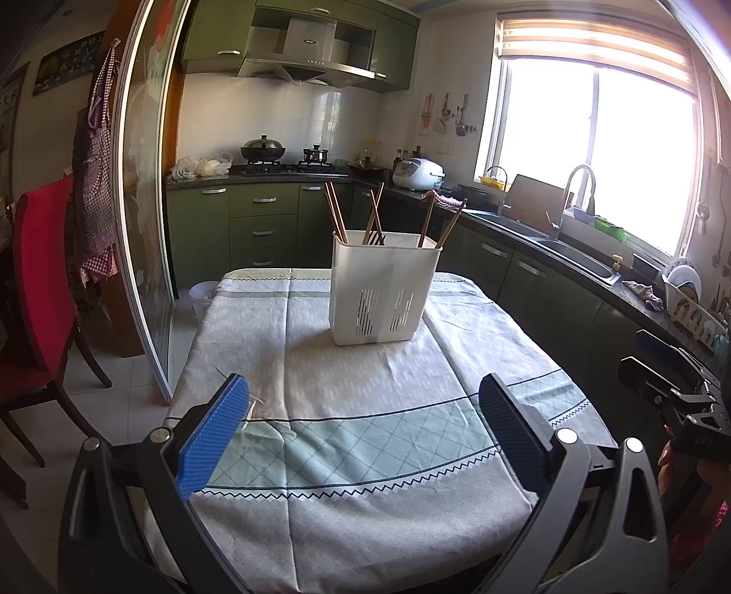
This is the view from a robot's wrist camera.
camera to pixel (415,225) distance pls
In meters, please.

1.408

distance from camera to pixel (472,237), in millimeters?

1115

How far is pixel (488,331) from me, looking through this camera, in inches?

19.6

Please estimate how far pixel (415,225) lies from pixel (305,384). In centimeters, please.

123.0

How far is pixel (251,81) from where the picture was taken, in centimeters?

153.7

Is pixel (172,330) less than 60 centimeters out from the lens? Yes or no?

No

